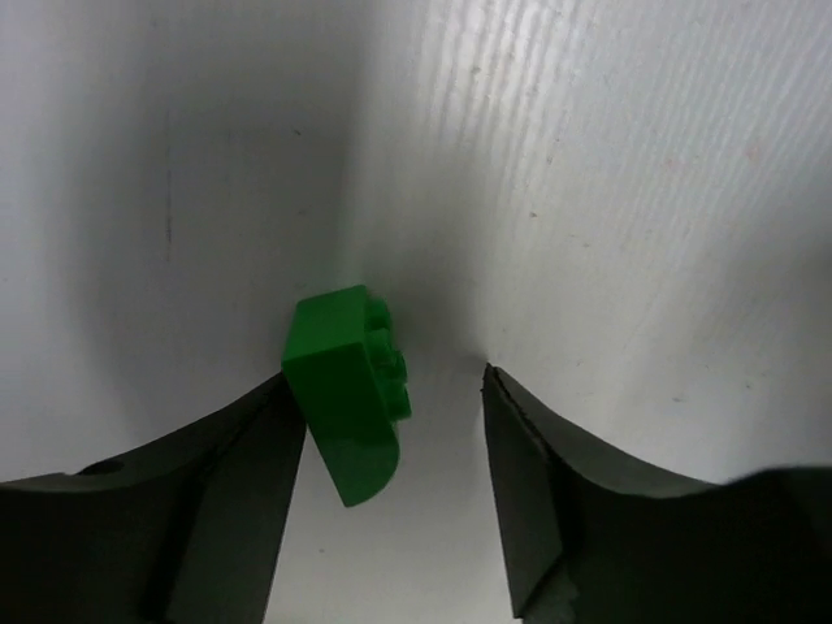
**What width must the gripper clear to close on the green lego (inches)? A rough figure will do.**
~1 inch

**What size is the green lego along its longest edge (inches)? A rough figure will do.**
~2 inches

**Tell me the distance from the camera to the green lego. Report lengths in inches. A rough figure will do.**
~4 inches

